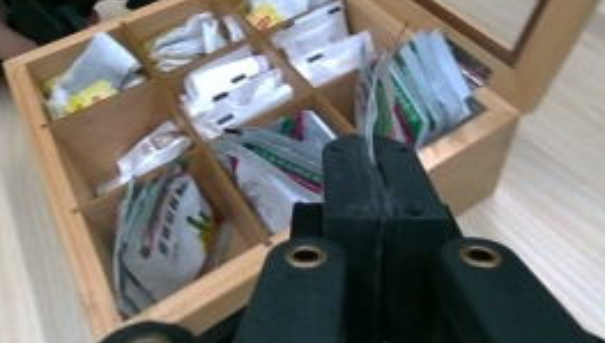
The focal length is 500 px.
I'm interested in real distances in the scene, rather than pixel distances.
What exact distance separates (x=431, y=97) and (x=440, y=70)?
0.019 metres

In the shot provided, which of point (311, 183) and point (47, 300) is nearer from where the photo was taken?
point (311, 183)

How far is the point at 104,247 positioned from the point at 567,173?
0.284 metres

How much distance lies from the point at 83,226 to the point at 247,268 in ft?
0.276

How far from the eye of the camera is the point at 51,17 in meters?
0.362

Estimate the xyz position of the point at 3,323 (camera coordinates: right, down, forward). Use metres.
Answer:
(-0.172, 0.087, 0.298)

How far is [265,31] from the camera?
0.326 m

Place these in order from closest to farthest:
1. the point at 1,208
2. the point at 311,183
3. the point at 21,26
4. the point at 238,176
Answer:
the point at 311,183 < the point at 238,176 < the point at 1,208 < the point at 21,26

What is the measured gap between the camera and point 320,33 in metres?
0.339

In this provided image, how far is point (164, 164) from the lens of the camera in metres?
0.261

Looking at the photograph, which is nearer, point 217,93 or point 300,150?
point 300,150

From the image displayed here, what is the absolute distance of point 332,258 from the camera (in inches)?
2.83

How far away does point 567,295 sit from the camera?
0.275m

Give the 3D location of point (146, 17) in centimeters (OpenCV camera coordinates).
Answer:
(-11.0, -10.9, 35.1)

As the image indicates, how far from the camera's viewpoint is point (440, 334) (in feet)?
0.250

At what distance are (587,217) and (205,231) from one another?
0.230 meters

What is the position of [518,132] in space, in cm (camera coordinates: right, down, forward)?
(15.4, -2.8, 34.8)

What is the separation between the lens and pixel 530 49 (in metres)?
0.251

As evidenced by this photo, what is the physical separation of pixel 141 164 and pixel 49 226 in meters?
0.099

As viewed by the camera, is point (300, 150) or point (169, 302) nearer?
point (169, 302)

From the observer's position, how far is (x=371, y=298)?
0.083 m

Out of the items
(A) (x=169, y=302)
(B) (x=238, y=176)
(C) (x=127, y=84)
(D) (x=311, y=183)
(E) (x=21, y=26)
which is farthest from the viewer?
(E) (x=21, y=26)
